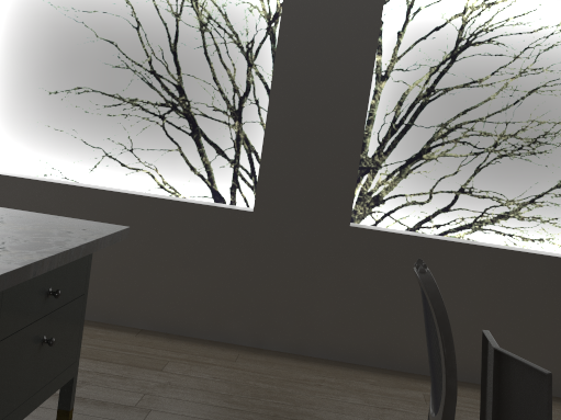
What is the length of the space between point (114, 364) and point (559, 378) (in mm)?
2219

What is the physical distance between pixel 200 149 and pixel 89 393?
196cm

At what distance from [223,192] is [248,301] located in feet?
2.29

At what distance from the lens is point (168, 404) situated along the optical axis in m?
3.73

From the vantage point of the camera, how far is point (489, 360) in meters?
2.05

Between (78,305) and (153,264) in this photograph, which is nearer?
(78,305)

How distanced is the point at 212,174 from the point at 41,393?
2.75 m

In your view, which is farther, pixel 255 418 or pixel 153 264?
pixel 153 264

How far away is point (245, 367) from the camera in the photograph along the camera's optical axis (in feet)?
14.8

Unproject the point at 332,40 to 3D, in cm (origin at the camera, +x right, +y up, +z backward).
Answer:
(25, 84, -486)

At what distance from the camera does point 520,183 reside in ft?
17.2

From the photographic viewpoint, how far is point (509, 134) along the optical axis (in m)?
5.24

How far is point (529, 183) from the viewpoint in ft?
17.2

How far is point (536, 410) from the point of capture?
1773mm

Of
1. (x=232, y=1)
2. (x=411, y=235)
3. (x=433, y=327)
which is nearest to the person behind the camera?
(x=433, y=327)

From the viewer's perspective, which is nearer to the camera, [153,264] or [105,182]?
[153,264]

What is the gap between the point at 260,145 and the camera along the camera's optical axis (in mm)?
5327

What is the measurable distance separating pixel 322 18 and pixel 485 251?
4.63ft

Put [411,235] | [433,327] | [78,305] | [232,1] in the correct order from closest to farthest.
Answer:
1. [433,327]
2. [78,305]
3. [411,235]
4. [232,1]

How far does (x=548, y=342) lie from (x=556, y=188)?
0.86 m

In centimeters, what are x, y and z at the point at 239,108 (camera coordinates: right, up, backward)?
(-22, 56, -532)

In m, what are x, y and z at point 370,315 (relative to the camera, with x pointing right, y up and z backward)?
(0.45, -0.53, -4.94)

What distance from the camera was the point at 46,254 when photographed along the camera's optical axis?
2313mm
